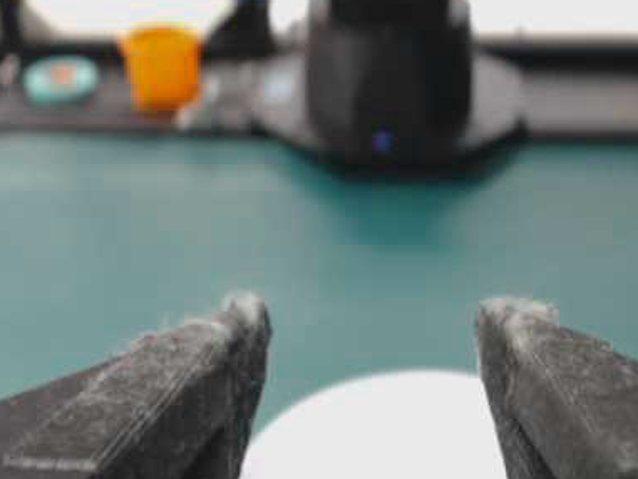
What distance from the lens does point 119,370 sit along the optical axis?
11.7 cm

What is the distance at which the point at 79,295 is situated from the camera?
24.81 inches

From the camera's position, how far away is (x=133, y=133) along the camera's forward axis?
2.580ft

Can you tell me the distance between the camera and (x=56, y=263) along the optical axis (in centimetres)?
65.9

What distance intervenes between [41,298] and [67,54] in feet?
1.009

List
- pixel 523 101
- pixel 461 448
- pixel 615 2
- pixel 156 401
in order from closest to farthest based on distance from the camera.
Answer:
pixel 156 401
pixel 461 448
pixel 523 101
pixel 615 2

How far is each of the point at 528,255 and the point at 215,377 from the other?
0.554 meters

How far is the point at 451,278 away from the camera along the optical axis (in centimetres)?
63.9

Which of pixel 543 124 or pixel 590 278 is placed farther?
pixel 543 124

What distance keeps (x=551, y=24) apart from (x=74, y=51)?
40.6 cm

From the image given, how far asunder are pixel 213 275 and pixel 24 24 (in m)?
0.353

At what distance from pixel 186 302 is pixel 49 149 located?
0.219 meters

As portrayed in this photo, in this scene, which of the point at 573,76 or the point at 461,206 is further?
the point at 573,76

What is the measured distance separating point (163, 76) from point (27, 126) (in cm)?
10.3

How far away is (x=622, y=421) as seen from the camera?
0.314ft

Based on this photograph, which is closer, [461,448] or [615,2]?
[461,448]

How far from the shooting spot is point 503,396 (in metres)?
0.136

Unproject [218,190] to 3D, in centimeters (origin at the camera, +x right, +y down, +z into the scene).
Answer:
(-6.6, -3.3, 73.2)

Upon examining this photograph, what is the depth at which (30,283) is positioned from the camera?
640 mm

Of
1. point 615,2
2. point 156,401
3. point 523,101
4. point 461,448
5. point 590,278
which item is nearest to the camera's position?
point 156,401

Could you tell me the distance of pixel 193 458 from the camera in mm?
118

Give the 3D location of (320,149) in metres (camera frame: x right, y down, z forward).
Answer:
(0.001, -0.059, 0.721)

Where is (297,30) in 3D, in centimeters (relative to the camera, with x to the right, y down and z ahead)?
(-1.7, -16.2, 85.6)
